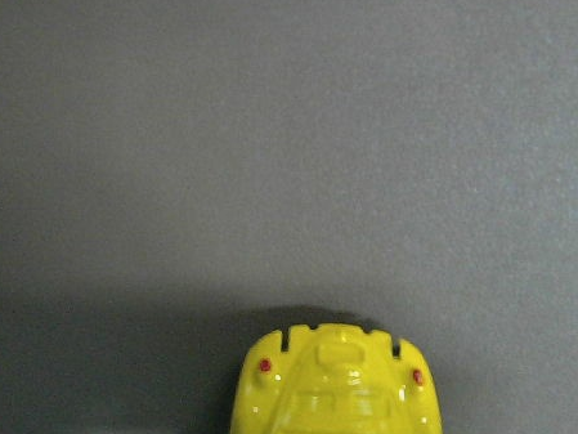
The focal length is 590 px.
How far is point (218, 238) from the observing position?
0.462 ft

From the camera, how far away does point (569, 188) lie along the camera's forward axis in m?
0.138

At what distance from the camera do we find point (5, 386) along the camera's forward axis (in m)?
0.151

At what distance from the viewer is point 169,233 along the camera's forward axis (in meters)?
0.141

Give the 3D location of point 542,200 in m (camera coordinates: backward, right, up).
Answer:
(-0.138, 0.058, 0.004)

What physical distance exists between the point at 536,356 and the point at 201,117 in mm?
99

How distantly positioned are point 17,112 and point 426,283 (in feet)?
0.339

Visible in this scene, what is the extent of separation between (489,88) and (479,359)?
0.215 ft

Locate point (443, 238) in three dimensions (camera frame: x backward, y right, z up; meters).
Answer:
(-0.141, 0.036, -0.005)

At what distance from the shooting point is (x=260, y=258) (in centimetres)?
14.2

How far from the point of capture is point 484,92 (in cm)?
13.2

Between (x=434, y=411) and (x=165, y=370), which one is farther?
(x=165, y=370)

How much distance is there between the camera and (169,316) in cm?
14.6

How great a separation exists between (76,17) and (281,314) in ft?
0.272

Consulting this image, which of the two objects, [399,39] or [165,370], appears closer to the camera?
[399,39]

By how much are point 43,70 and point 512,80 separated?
104 millimetres

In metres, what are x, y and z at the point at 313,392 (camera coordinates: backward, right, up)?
(-0.124, 0.005, -0.036)

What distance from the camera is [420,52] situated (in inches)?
5.13

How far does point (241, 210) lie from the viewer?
0.457 ft

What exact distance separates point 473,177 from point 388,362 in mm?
46
